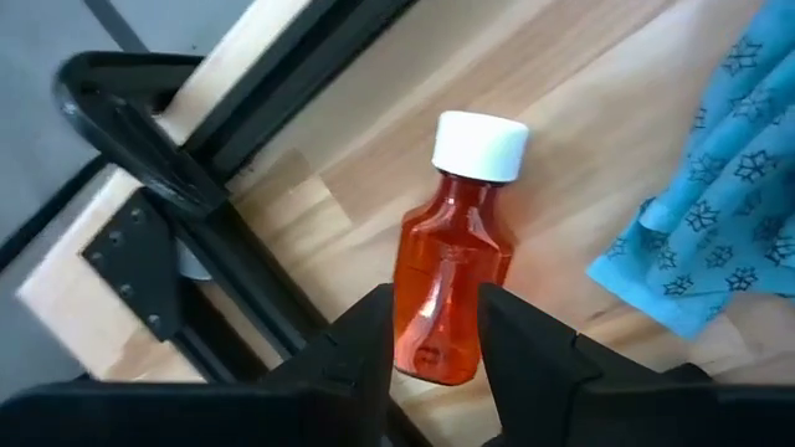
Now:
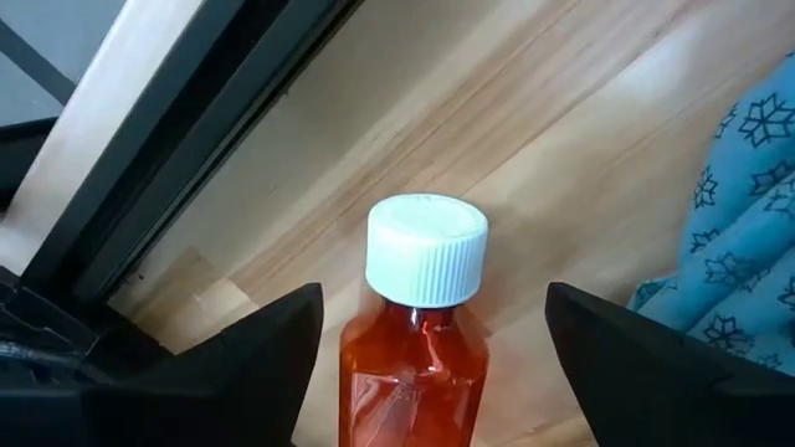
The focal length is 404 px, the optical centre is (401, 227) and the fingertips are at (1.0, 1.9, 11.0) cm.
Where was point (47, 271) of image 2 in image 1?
[199, 144]
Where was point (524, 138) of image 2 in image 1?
[562, 76]
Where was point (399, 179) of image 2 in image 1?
[465, 99]
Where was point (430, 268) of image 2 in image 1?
[483, 148]
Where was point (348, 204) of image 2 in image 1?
[424, 118]
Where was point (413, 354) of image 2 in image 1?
[460, 219]
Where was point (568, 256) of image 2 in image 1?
[588, 177]
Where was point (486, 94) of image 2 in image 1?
[535, 40]
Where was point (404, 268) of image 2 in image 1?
[464, 146]
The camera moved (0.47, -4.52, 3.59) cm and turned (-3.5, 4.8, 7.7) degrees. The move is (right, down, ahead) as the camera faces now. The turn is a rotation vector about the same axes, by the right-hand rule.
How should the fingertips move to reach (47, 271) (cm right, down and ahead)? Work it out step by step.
In image 1: (199, 144)
Lens distortion: small
Without the rotation = (199, 144) rotated by (3.5, -4.8, -7.7) degrees = (140, 145)
Parallax in y = 145 - 271 = -126 px
Pixels from centre = 145 - 227 = -82 px
Depth = (focal length · move down - pixels from centre · move ahead) / parallax = (404 · (-4.52) - (-82) · 3.59) / (-126) = (-1826.08 - (-294.38)) / (-126) = -1531.7 / (-126) = 12.2 cm
Right of the camera = (x - centre x) · depth / focal length = (47 - 401) · 12.2 / 404 = -10.7 cm
Down from the camera = (y - centre y) · depth / focal length = (271 - 227) · 12.2 / 404 = 1.3 cm
From the fingertips = (right, down, depth) - fingertips = (-10.7, 1.3, 12.2) - (1.0, 1.9, 11.0) = (-11.7, -0.6, 1.2) cm
If I closed now, would that point be between the fingertips? no
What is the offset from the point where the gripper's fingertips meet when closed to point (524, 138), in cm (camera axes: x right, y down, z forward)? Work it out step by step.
In image 1: (562, 76)
Lens distortion: small
Without the rotation = (562, 76) rotated by (3.5, -4.8, -7.7) degrees = (505, 34)
Parallax in y = 34 - 138 = -104 px
Pixels from centre = 34 - 227 = -193 px
Depth = (focal length · move down - pixels from centre · move ahead) / parallax = (404 · (-4.52) - (-193) · 3.59) / (-104) = (-1826.08 - (-692.87)) / (-104) = -1133.21 / (-104) = 10.9 cm
Right of the camera = (x - centre x) · depth / focal length = (524 - 401) · 10.9 / 404 = 3.3 cm
Down from the camera = (y - centre y) · depth / focal length = (138 - 227) · 10.9 / 404 = -2.4 cm
From the fingertips = (right, down, depth) - fingertips = (3.3, -2.4, 10.9) - (1.0, 1.9, 11.0) = (2.3, -4.3, -0.1) cm
If I closed now, would that point be between the fingertips? no
